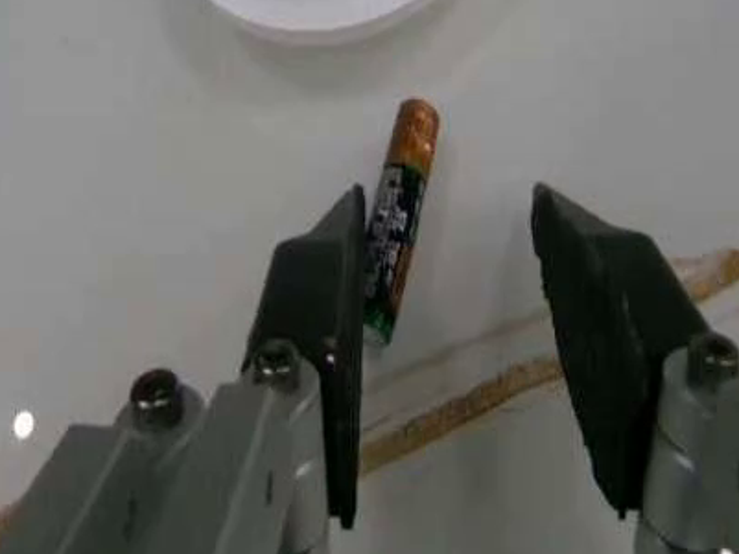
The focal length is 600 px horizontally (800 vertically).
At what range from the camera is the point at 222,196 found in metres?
0.124

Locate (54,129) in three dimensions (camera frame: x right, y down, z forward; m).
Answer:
(-0.071, -0.025, 0.135)

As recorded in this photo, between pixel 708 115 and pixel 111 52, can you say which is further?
pixel 111 52

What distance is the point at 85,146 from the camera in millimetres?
133

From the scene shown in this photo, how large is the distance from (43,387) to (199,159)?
0.045 m

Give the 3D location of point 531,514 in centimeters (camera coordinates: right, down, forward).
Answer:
(3.0, 3.2, 11.1)

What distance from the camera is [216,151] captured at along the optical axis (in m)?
0.128

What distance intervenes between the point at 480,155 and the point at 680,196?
0.041 metres

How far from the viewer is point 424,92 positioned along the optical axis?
0.415 ft

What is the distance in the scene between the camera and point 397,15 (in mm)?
128

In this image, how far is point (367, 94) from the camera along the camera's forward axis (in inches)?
5.02

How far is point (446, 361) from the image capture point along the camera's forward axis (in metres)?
0.120

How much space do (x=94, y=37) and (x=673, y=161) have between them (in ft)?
0.436

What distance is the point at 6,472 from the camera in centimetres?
11.2

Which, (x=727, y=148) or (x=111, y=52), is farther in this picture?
(x=111, y=52)

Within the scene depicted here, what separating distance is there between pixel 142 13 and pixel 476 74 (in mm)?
81
